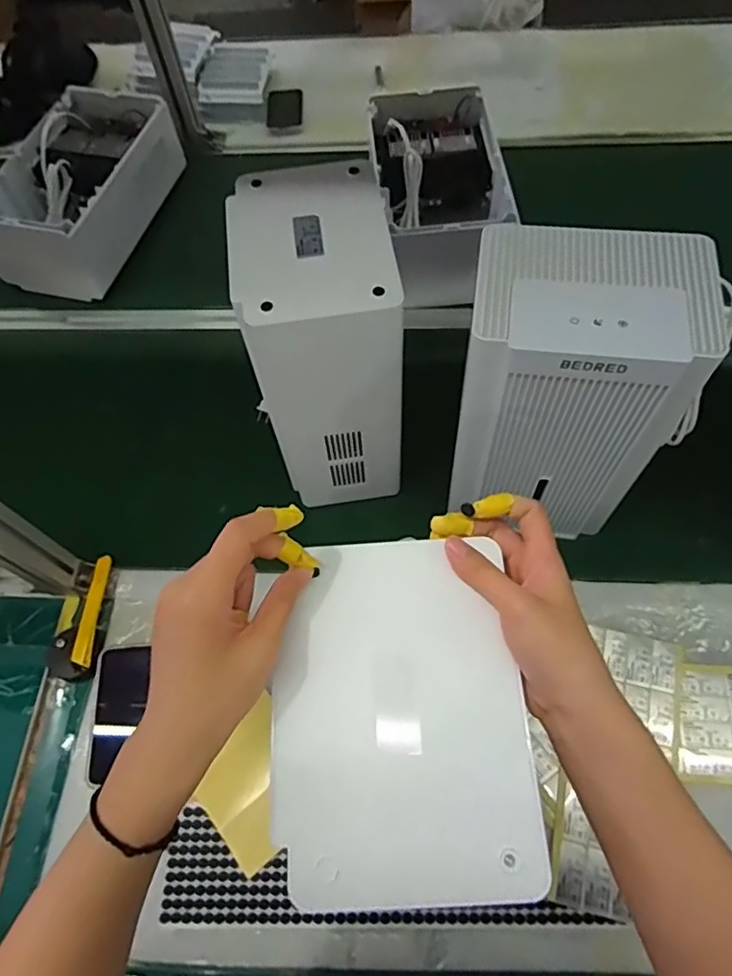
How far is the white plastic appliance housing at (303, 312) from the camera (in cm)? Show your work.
Opposite edges: (299, 167), (346, 503)
Real size ≈ 38.4 cm
Apparent size = √((346 − 299)² + (503 − 167)²) = 339 px
Focal length ≈ 590 px
Depth = focal length × real size ÷ apparent size = 590 × 38.4 ÷ 339 = 66.8 cm
